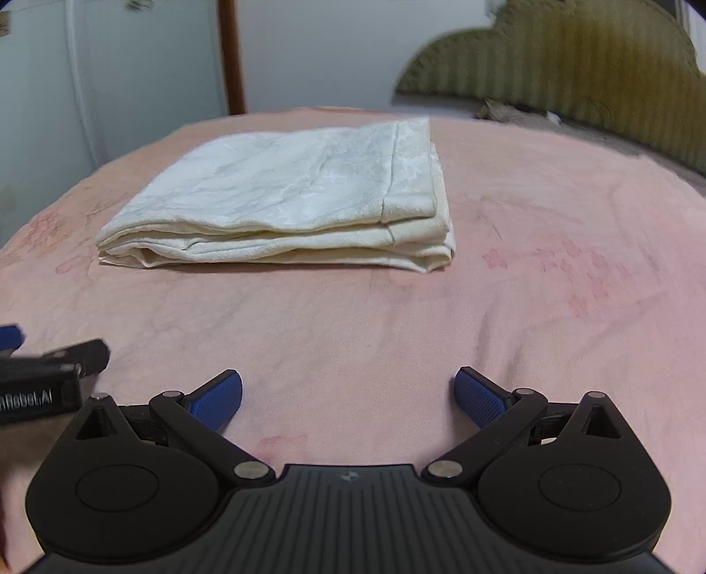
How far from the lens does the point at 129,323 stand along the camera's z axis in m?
0.184

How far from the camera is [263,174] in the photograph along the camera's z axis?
0.293 m

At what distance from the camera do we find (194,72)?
1.028 m

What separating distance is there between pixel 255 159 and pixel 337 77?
1.231 m

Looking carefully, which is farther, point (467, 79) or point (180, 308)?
point (467, 79)

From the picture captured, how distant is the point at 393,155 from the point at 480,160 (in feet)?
0.629

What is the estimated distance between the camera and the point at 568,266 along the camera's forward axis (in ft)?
0.715

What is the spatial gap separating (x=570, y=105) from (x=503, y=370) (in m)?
1.451

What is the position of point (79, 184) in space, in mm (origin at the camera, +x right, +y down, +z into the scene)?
(-459, -189, 387)

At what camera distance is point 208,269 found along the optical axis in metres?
0.223

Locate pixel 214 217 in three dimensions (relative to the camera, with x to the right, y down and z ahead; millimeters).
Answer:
(-93, -54, 204)

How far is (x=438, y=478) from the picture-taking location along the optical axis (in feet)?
0.181

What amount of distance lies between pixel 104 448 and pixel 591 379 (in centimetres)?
21.0

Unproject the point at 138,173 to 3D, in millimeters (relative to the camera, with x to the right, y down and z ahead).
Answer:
(-324, -188, 398)

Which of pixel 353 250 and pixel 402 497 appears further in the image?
pixel 353 250

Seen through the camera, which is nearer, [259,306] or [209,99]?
[259,306]

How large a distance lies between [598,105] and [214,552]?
1.638m

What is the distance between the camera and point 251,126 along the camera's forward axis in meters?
0.542

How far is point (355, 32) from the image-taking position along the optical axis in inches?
42.04

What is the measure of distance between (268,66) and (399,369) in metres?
1.596

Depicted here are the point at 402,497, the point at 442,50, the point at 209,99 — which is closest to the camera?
the point at 402,497

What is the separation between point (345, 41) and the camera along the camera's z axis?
110.5 centimetres

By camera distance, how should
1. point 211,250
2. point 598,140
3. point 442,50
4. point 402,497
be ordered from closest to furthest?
point 402,497 → point 211,250 → point 598,140 → point 442,50
